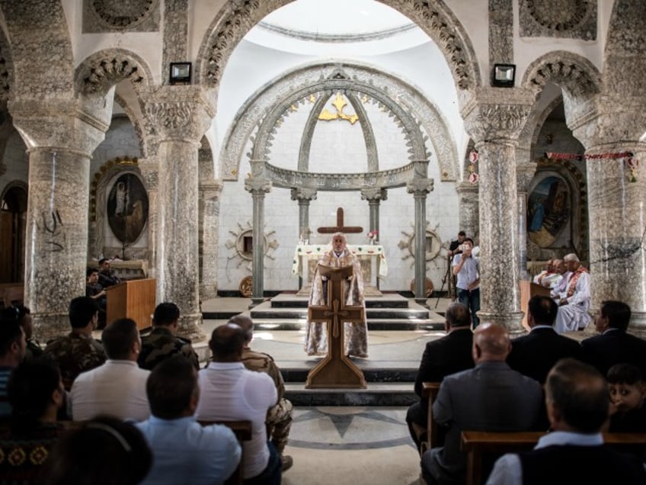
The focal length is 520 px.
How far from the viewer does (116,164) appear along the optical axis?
15.5 m

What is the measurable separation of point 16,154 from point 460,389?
577 inches

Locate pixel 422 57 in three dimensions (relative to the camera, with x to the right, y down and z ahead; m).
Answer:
(2.49, -4.63, 12.94)

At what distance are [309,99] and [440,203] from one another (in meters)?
5.71

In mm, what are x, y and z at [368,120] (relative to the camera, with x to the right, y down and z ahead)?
(1210, -3244, 13781)

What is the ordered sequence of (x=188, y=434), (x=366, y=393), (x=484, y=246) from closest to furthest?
(x=188, y=434), (x=366, y=393), (x=484, y=246)

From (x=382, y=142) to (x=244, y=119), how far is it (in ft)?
16.9

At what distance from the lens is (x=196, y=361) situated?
12.1 ft

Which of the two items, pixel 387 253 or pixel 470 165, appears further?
pixel 387 253

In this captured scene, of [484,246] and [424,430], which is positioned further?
[484,246]

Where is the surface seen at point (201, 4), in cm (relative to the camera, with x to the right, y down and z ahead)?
(-167, -328, 711)

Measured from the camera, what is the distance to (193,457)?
73.0 inches

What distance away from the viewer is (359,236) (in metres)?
16.8

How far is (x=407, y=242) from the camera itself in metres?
16.5

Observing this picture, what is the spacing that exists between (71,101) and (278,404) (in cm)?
563

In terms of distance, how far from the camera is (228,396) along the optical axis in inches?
103

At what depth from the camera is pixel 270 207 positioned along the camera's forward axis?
16672 millimetres

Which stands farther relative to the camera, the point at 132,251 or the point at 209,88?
the point at 132,251

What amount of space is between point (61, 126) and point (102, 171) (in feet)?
29.1

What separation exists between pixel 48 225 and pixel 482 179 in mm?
5980

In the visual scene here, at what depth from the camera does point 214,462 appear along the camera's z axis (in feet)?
6.30

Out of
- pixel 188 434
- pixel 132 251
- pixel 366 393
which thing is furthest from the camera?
pixel 132 251

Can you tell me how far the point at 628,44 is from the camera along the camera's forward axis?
23.4 ft
